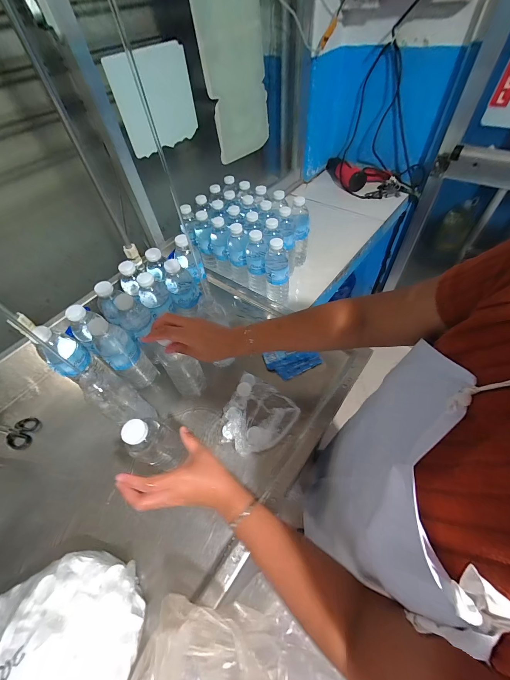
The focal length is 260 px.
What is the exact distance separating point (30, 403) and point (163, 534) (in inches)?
17.10

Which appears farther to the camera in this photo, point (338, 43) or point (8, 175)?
point (338, 43)

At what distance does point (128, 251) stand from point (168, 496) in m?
0.487

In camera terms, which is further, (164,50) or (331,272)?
(331,272)

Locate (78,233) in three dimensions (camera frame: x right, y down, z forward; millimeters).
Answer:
(-432, -261, 647)

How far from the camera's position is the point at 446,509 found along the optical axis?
0.199m

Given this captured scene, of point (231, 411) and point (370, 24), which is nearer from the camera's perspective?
point (231, 411)

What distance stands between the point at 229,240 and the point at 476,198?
80.97 inches

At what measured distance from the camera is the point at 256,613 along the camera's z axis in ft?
1.291

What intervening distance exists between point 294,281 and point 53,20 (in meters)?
0.682

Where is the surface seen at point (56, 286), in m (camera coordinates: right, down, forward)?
(-0.502, -0.134, 0.667)

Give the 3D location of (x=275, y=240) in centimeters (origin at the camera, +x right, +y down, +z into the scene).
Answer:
(4.7, -22.6, 59.8)

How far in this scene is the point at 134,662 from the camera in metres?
0.346

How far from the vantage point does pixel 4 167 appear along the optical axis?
674mm

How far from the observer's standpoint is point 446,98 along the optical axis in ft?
2.873

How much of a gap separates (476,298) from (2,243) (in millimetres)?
1070

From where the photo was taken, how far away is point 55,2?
1.390ft

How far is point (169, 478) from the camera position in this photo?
35.2 cm

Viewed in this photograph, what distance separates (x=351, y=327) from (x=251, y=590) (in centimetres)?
44.4

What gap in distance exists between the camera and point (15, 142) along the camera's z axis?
65.6 cm

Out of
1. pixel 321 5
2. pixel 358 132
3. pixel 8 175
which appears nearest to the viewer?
pixel 8 175

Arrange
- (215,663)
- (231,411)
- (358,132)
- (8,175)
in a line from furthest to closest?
(358,132)
(8,175)
(231,411)
(215,663)

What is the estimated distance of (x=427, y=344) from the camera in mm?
290
